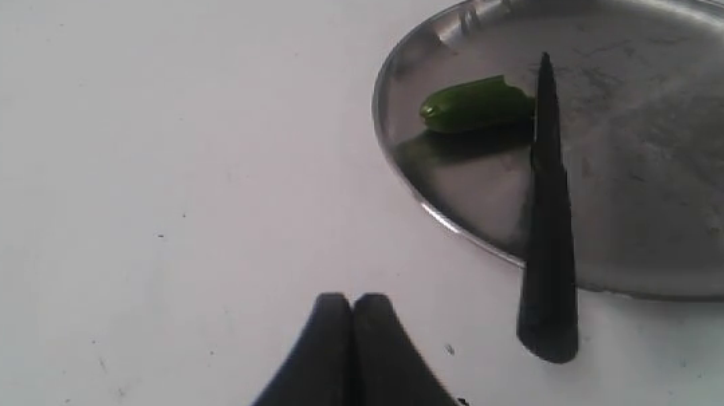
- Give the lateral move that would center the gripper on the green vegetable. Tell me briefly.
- For the green vegetable: 0.073 m right.
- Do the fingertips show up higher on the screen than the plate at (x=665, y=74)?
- No.
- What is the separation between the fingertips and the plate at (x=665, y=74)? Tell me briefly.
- 0.335 m in a straight line.
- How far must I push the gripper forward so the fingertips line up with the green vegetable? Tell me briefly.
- Approx. 0.235 m.
